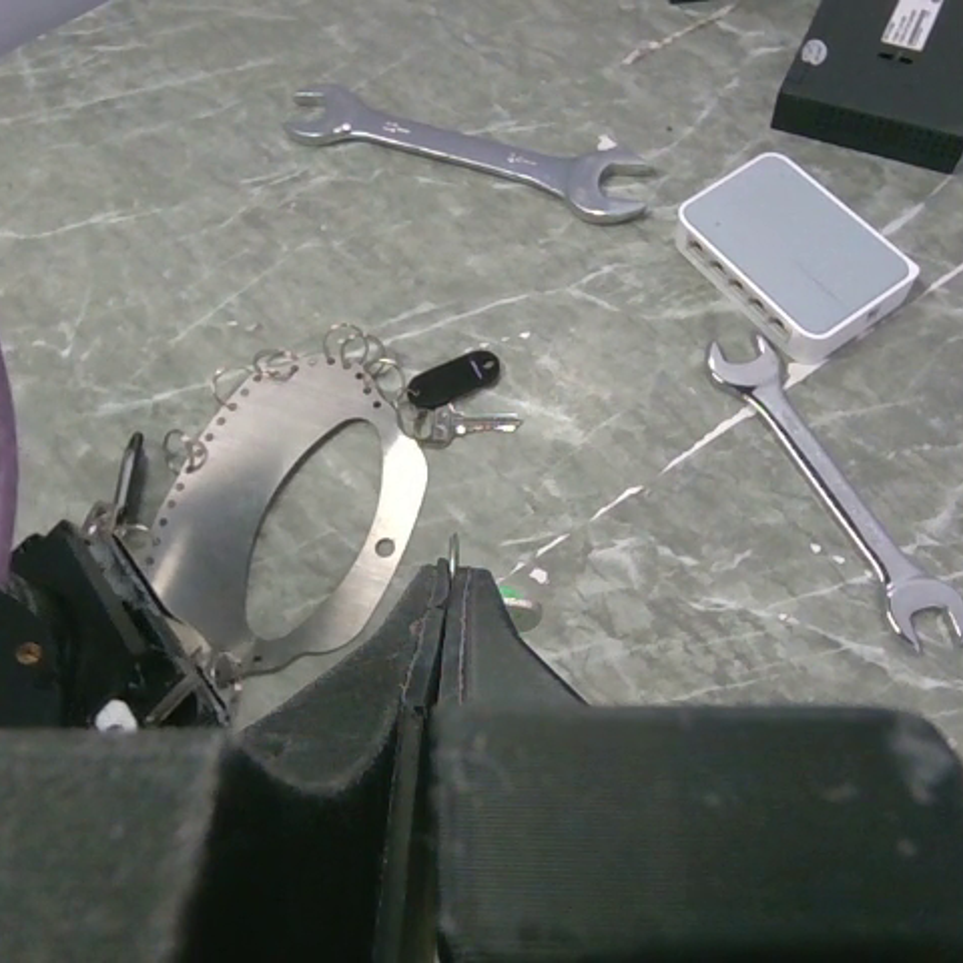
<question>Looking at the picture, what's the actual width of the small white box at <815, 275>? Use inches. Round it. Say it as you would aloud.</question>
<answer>three inches</answer>
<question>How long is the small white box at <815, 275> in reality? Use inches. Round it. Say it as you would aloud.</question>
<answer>four inches</answer>
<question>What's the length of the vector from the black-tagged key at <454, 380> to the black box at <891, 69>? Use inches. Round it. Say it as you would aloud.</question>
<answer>eleven inches</answer>
